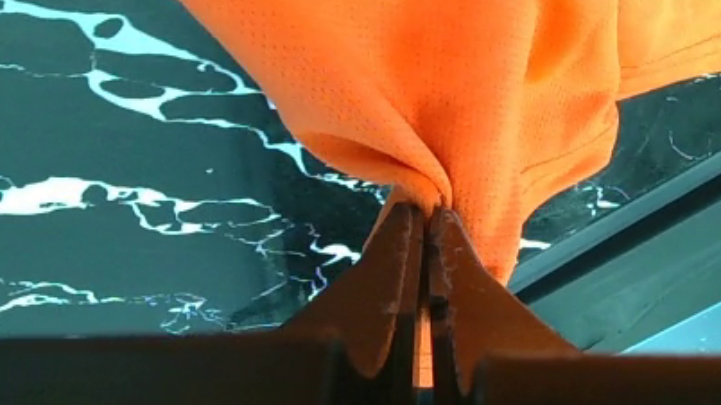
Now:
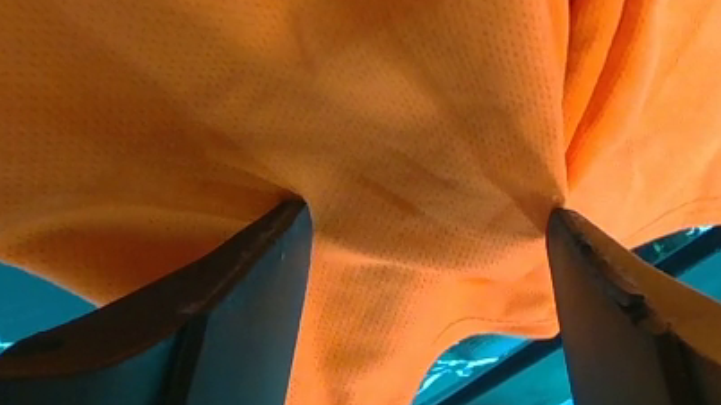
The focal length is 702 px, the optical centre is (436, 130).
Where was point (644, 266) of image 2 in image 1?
on the gripper
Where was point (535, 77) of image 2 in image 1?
out of view
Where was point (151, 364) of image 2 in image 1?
on the gripper
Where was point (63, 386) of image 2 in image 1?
on the gripper
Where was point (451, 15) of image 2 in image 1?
out of view
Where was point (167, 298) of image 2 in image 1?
on the gripper
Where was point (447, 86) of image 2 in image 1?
out of view
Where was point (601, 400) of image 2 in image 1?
on the gripper
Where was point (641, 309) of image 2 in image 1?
on the gripper
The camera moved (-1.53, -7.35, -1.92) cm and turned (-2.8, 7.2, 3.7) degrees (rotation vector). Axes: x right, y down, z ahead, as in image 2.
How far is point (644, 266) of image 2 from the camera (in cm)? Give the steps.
Match in image 1: it moves with the camera, so can't triangulate
Depth by eye ≈ 10.6 cm
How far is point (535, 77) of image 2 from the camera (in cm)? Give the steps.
Match in image 1: out of view, so can't triangulate
Depth by eye ≈ 12.1 cm
